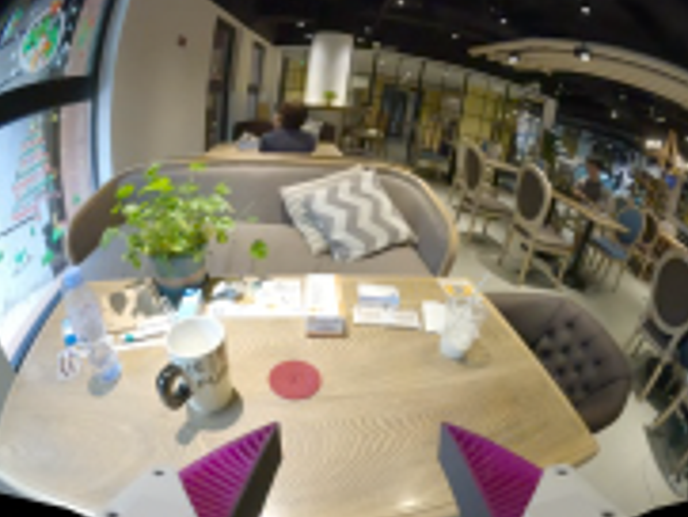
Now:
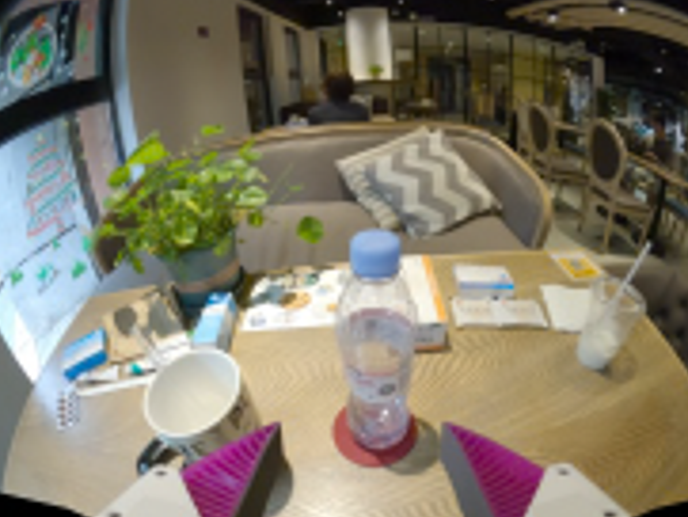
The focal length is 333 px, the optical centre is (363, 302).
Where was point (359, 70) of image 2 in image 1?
[314, 93]
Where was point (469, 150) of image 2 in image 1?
[396, 188]
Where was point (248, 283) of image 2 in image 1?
[211, 284]
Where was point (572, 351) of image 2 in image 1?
[436, 345]
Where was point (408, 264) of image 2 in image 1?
[324, 279]
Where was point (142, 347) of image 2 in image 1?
[132, 323]
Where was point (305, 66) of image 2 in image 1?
[265, 82]
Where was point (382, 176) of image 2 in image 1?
[317, 206]
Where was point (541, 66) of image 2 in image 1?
[492, 105]
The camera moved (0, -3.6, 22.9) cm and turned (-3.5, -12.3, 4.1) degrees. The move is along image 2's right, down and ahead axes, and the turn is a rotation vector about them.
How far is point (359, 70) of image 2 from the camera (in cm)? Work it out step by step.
In image 1: (314, 93)
Lens distortion: too large to triangulate
Estimated depth ≈ 401.5 cm
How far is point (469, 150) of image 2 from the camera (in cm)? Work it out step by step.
In image 1: (396, 188)
Lens distortion: too large to triangulate
Estimated depth ≈ 127.3 cm
